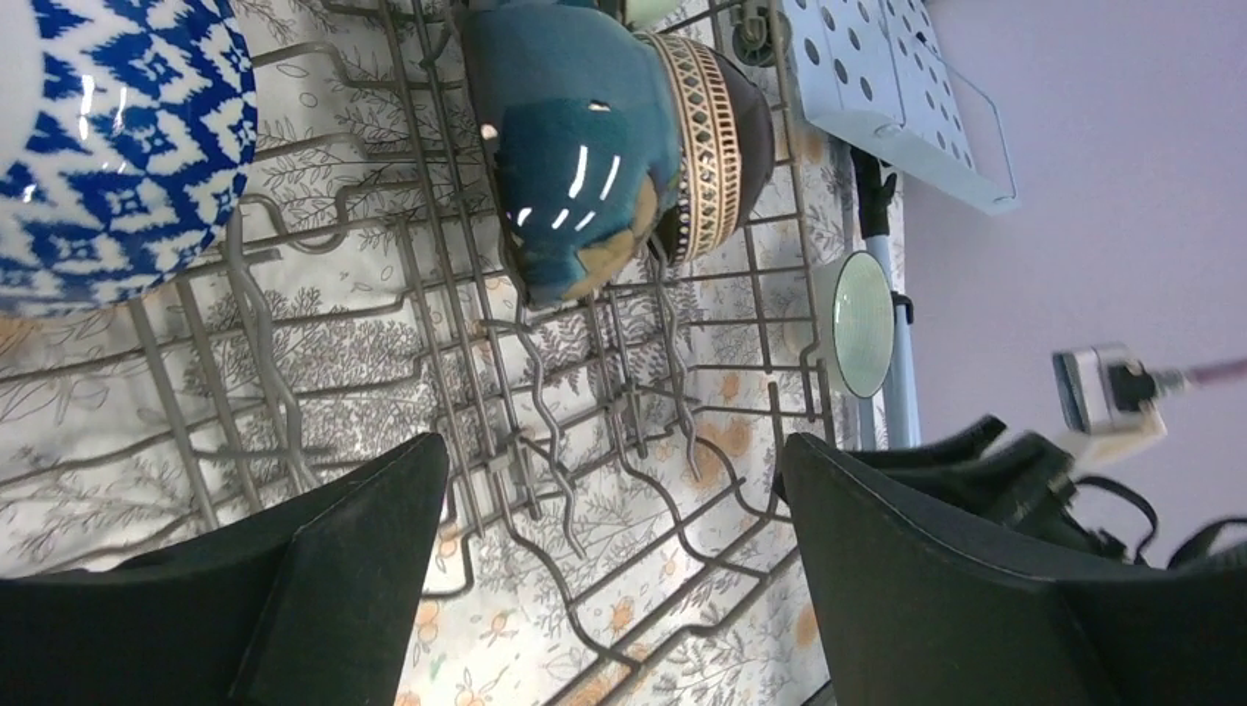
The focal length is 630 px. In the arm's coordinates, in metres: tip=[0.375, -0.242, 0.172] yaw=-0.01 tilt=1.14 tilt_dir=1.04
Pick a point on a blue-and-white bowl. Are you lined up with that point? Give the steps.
Blue-and-white bowl: at (127, 81)
Going straight down, the gripper lands at: (341, 414)
Gap right in the picture ~ -0.085 m
Gap up in the picture ~ 0.078 m
Picture right, in the arm's axes = (cos(yaw), sin(yaw)) = (cos(-0.01), sin(-0.01)) = (1.000, -0.010)
Picture up, in the arm's axes = (-sin(yaw), cos(yaw)) = (0.010, 1.000)
Move = gap right * picture right + gap up * picture up = -0.085 * (1.000, -0.010) + 0.078 * (0.010, 1.000) = (-0.084, 0.079) m
Goal = tip + move = (0.375, -0.242) + (-0.084, 0.079) = (0.291, -0.163) m
Length of the move = sqrt((-0.084)**2 + 0.079**2) = 0.115 m
Lined up (within 0.02 m)? 0.115 >= 0.02, so no
